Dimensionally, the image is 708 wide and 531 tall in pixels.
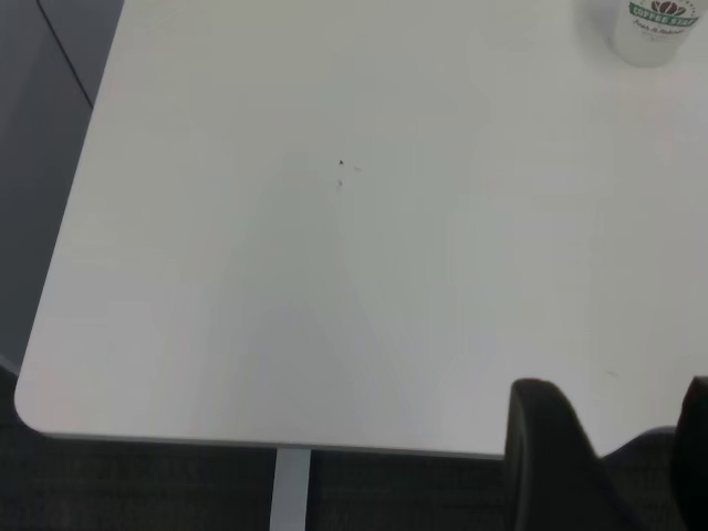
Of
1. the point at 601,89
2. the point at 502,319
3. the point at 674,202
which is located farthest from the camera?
the point at 601,89

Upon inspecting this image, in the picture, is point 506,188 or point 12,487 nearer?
point 506,188

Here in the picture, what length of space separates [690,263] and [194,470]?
1034mm

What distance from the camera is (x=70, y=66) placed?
3.472 ft

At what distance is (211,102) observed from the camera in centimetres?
59.7

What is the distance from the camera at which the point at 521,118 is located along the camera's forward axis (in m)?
0.587

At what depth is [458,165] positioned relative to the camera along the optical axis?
566 mm

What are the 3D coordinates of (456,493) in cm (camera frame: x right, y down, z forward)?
(17.5, 40.8, 125.7)

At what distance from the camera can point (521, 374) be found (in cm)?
48.5

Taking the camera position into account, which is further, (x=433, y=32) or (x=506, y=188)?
(x=433, y=32)

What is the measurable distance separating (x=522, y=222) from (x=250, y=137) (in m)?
0.239

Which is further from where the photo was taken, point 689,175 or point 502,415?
point 689,175

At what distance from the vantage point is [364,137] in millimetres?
580

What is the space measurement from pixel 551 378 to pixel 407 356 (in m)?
0.103

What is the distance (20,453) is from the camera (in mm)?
1318

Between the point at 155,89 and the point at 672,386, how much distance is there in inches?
19.08

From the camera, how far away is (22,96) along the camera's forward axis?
94.1cm

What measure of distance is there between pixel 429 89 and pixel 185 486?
968 millimetres

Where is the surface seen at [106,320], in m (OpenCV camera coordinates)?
(-0.189, 0.035, 0.507)

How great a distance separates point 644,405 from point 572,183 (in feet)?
0.613

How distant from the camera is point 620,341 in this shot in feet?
1.629

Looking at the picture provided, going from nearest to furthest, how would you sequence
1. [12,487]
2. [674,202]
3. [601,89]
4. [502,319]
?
[502,319] < [674,202] < [601,89] < [12,487]

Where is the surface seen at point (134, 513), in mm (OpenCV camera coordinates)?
(-420, 445, 1265)
